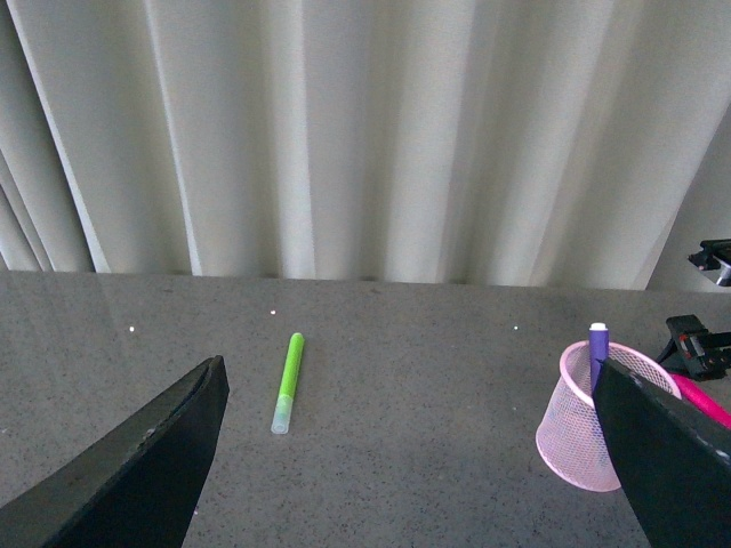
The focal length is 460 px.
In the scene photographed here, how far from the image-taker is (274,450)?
1.335ft

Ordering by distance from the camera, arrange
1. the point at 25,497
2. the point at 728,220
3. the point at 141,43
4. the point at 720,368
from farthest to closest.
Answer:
the point at 728,220, the point at 141,43, the point at 720,368, the point at 25,497

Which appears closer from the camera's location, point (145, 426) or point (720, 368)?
point (145, 426)

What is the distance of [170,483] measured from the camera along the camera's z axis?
0.077 m

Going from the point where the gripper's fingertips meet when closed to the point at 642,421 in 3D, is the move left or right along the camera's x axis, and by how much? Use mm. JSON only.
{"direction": "right", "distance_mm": 43}

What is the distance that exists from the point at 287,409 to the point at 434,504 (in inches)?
6.33

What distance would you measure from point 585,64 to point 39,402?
0.662m

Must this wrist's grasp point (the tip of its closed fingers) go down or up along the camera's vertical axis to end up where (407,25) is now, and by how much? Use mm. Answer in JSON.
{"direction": "up", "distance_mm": 293}

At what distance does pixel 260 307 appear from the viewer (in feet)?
1.947

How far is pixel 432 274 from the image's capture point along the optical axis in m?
0.651

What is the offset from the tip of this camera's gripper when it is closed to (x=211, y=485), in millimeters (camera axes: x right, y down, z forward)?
(-135, 149, 273)

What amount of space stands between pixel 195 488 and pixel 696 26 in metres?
0.640

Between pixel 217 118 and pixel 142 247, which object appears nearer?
pixel 217 118

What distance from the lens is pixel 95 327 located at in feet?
1.781

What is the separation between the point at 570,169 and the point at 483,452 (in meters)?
0.368

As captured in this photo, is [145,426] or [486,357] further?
[486,357]

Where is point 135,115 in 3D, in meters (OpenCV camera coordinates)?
(-0.280, -0.201, 0.552)

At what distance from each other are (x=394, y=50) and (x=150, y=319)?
42.8 cm

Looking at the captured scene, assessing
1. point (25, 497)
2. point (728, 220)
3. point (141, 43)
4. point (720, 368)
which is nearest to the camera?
point (25, 497)

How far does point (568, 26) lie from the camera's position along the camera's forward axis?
18.89 inches

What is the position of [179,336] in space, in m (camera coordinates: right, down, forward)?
(-0.218, 0.065, 0.536)

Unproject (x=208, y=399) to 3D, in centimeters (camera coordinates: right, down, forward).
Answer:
(-3.1, 2.4, 9.0)

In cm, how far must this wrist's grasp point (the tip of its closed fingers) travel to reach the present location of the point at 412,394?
38.7

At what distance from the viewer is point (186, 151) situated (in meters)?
0.542

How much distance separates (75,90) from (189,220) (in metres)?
0.187

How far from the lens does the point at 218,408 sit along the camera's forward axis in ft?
0.317

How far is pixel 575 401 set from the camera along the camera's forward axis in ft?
1.185
